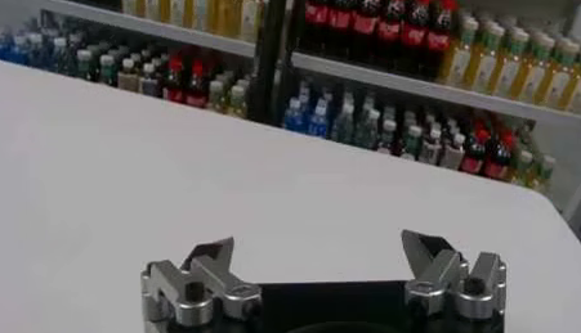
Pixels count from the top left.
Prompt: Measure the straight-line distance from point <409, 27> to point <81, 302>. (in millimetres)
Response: ~1117 millimetres

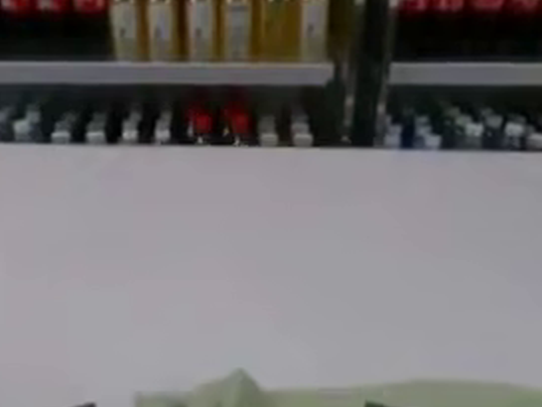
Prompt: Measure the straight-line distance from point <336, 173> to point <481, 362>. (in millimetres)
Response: ~260 millimetres

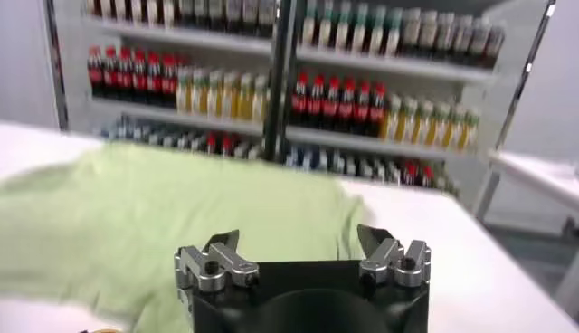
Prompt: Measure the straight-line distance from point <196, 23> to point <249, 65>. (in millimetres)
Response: ~293 millimetres

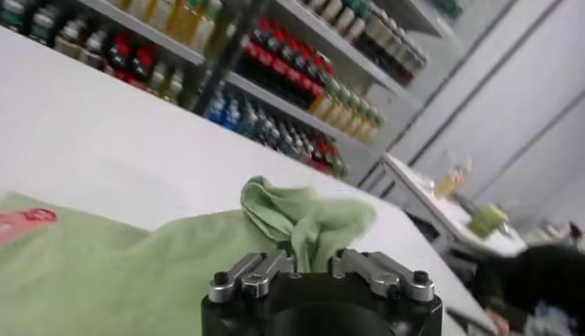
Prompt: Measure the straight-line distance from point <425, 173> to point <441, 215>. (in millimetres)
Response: ~1999 millimetres

